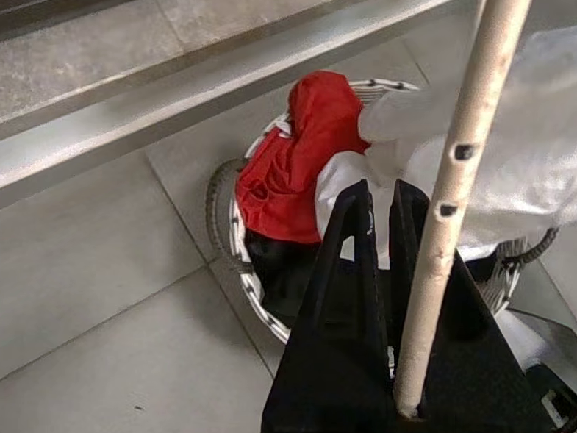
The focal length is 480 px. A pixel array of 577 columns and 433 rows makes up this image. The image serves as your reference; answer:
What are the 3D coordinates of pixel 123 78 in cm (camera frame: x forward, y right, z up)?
(61.8, -20.3, 17.2)

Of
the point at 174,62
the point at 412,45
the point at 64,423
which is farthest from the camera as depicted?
the point at 412,45

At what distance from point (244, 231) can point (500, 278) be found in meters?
0.328

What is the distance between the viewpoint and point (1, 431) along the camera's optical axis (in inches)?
29.66

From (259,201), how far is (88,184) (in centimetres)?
42.3

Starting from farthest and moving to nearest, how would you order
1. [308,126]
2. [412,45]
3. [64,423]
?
[412,45]
[64,423]
[308,126]

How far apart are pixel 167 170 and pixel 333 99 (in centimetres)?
42.9

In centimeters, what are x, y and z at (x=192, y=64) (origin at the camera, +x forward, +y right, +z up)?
(67.2, -12.9, 20.9)

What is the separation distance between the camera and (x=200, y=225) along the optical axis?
34.21 inches

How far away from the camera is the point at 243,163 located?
0.550 meters

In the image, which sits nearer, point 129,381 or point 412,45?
point 129,381

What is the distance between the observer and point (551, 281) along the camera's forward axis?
3.202 ft

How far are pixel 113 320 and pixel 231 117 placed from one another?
1.353 ft

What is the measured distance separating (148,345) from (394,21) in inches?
29.75

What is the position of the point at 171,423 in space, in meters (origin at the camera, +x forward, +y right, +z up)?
(0.800, -0.188, -0.335)

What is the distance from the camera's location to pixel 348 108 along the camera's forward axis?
540 mm

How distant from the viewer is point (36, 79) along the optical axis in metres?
0.591

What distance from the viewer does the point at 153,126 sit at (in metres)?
0.830

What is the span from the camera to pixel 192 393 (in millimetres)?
813

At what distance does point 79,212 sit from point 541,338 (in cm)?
75.8

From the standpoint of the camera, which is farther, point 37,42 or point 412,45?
point 412,45

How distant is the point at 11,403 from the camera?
76.2 cm
